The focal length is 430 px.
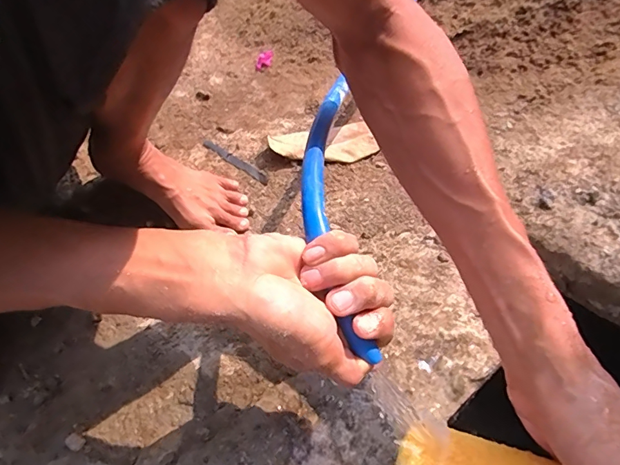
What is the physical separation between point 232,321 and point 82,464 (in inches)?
10.86

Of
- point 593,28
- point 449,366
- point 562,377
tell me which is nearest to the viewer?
point 562,377

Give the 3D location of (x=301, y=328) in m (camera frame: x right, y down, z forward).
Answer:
(-0.006, 0.058, 0.259)

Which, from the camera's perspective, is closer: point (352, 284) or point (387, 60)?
point (352, 284)

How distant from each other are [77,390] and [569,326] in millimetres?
477

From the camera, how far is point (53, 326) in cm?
51.9

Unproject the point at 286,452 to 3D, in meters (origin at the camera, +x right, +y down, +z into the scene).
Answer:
(-0.021, 0.195, 0.373)

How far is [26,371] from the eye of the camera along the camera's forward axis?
19.06 inches

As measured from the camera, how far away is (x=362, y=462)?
1.199ft

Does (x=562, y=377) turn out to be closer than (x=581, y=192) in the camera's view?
Yes

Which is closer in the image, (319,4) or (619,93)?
(319,4)

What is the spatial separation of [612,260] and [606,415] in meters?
0.255

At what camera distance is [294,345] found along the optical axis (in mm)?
264

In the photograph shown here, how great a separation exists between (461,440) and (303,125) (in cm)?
53.6

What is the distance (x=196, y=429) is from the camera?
1.347ft

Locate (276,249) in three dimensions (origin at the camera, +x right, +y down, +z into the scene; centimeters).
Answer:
(-2.2, 1.1, 28.0)

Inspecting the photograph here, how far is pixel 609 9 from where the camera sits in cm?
68.2

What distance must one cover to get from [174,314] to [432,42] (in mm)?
258

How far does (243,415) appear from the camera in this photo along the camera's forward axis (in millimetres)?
400

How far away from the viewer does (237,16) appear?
2.816 feet

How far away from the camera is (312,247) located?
293 millimetres

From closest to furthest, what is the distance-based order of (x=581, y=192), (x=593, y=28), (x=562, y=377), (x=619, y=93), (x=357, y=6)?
(x=562, y=377) → (x=357, y=6) → (x=581, y=192) → (x=619, y=93) → (x=593, y=28)

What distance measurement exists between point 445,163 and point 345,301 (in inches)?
4.66
